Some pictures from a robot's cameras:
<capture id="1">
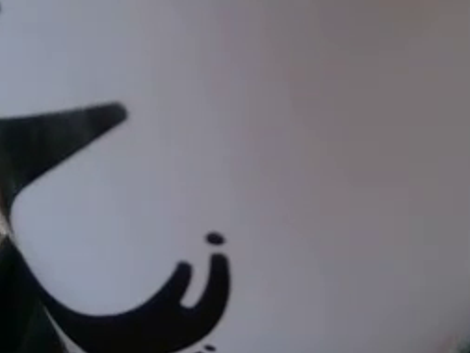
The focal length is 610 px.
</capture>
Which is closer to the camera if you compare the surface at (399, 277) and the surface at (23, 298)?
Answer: surface at (399, 277)
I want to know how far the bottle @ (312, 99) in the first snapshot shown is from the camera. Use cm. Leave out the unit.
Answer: 5.0
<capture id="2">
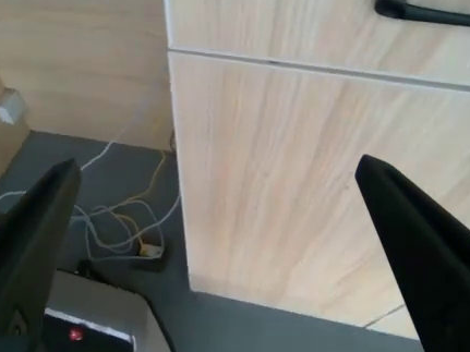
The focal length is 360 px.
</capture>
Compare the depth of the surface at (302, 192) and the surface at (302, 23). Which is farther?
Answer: surface at (302, 192)
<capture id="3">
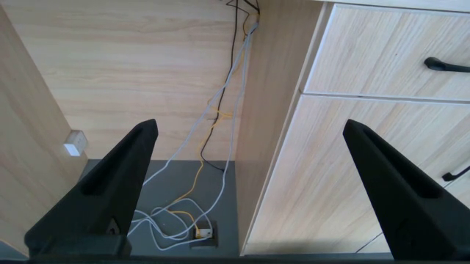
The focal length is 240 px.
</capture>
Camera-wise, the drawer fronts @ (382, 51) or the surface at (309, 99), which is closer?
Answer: drawer fronts @ (382, 51)
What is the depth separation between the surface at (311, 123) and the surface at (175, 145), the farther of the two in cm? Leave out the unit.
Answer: 71.8
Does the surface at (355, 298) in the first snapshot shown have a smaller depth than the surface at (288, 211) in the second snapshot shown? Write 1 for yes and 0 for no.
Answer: 1
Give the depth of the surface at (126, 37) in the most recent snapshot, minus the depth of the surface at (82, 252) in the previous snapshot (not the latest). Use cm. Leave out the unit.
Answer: -27.3
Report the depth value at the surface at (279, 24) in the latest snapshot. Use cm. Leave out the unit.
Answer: 47.5
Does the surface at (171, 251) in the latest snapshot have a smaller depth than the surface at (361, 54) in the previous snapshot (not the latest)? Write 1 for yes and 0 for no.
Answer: 0
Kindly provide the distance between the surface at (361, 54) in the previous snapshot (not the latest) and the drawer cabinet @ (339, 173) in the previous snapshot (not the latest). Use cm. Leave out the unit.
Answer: 20.1
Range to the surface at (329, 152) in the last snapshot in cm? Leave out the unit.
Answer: 45.6
